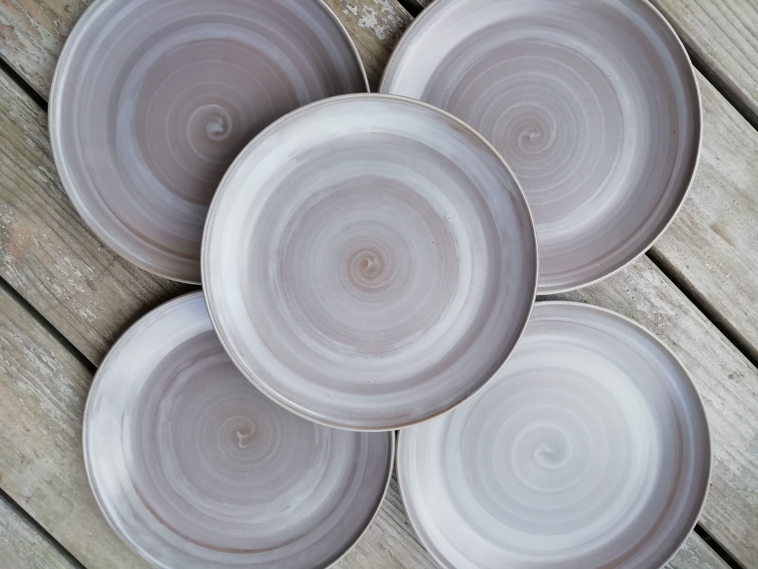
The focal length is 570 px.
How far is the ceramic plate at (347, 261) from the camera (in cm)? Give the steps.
Edge pixels: (200, 261), (537, 261)
Real size ≈ 27.7 cm
Size in the image = 537 - 200 = 337 px
Distance = focal length · real size / size in the image = 570 · 27.7 / 337 = 46.9 cm
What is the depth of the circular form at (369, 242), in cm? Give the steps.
Edge pixels: (369, 94), (369, 431)
Real size ≈ 27.7 cm
Size in the image = 431 - 94 = 337 px
Distance = focal length · real size / size in the image = 570 · 27.7 / 337 = 46.9 cm
